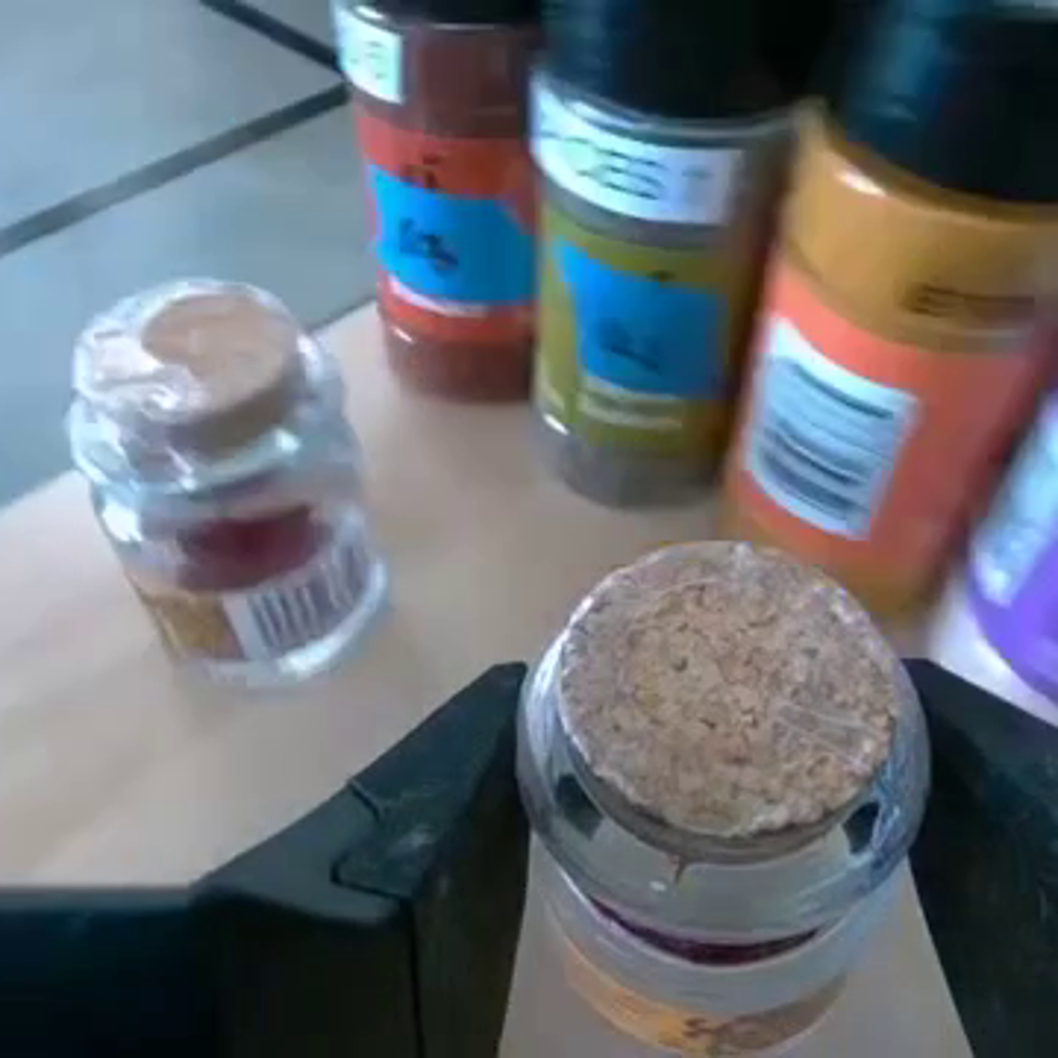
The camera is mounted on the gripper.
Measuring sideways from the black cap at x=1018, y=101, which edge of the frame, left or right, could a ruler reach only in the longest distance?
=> left
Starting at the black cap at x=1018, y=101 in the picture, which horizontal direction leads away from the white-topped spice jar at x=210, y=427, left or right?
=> right
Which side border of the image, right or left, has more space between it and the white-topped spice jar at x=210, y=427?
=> right
